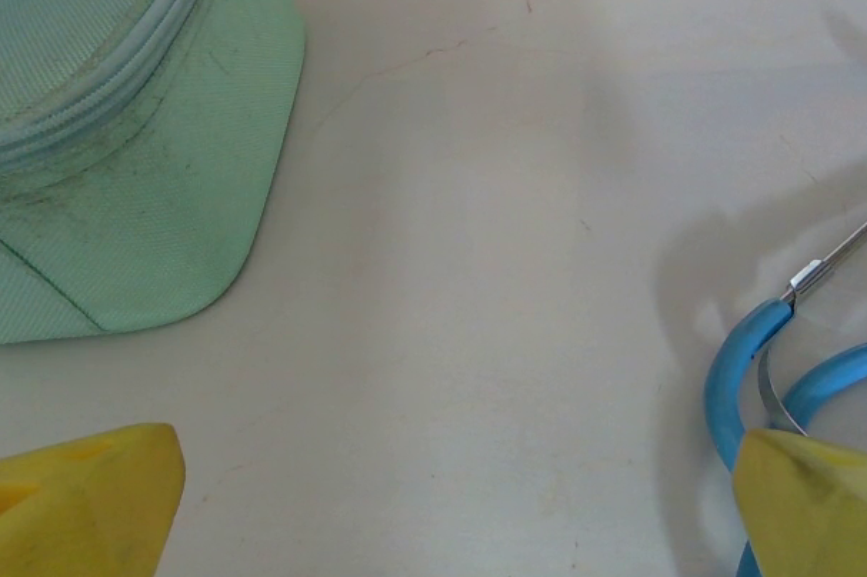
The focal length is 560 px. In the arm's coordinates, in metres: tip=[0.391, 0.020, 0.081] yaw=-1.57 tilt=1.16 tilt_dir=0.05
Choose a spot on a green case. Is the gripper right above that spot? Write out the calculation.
Green case: pixel (113, 126)
Going straight down, the gripper lands at: (488, 549)
Error right in the picture ≈ -0.096 m
Error up in the picture ≈ 0.092 m
Picture right, in the arm's axes = (cos(yaw), sin(yaw)) = (cos(-1.57), sin(-1.57)) = (0.001, -1.000)
Picture up, in the arm's axes = (-sin(yaw), cos(yaw)) = (1.000, 0.001)
Move = error right * picture right + error up * picture up = -0.096 * (0.001, -1.000) + 0.092 * (1.000, 0.001) = (0.092, 0.096) m
New position = tip + move = (0.391, 0.020) + (0.092, 0.096) = (0.483, 0.116) m
Distance to move = sqrt(0.092^2 + 0.096^2) = 0.133 m
Lined up (within 0.02 m)? 0.133 >= 0.02, so no
